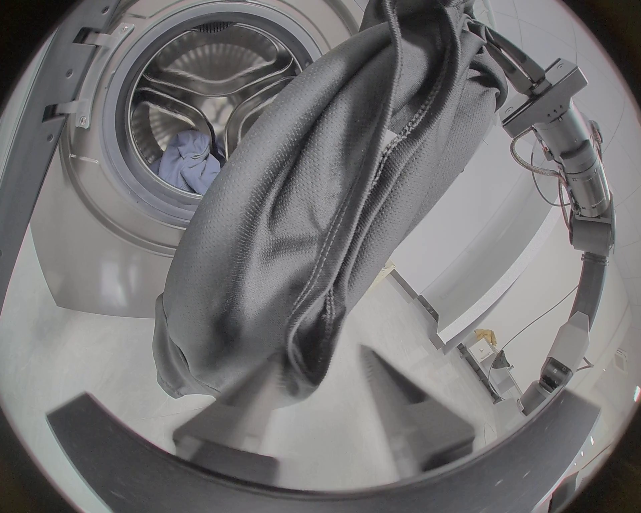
<question>Give me the range from the camera to point 463,240. (in m) Leave out the unit.</question>
<answer>1.74</answer>
<question>Give me the range from the camera to point 464,298. (in m) Leave out the unit.</question>
<answer>1.48</answer>
<question>Give me the range from the camera to point 205,150. (in m) Leave out the unit.</question>
<answer>0.30</answer>
<question>Give me the range from the camera to point 413,240. (in m) Leave out the unit.</question>
<answer>2.09</answer>
<question>Give me the range from the camera to point 466,299. (in m) Leave out the unit.</question>
<answer>1.42</answer>
<question>Give me the range from the camera to point 460,232. (in m) Leave out the unit.</question>
<answer>1.76</answer>
<question>depth from camera for point 354,318
(in m) Leave out the unit.</question>
<answer>0.92</answer>
